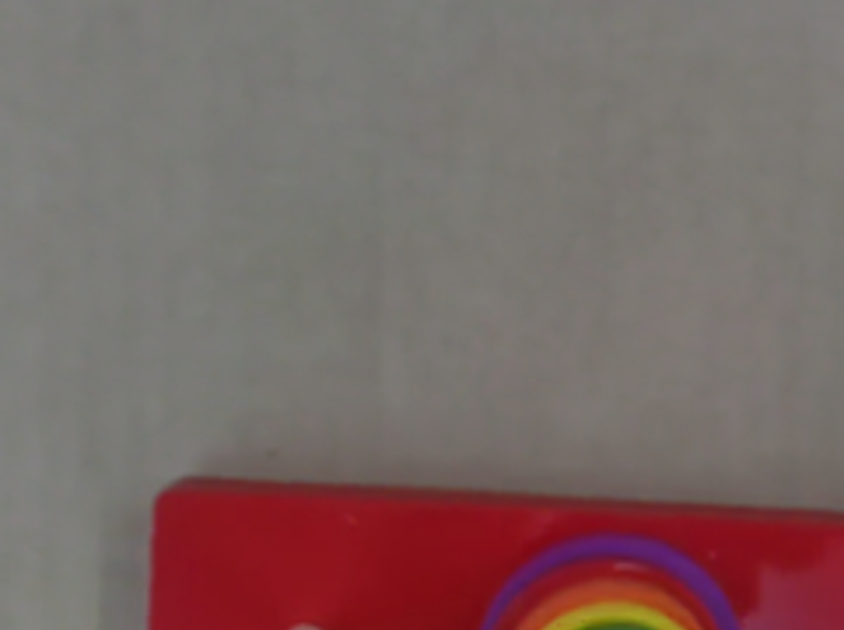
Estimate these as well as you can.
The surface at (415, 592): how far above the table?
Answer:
3 centimetres
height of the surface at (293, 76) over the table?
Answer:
0 centimetres
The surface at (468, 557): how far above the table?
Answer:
3 centimetres
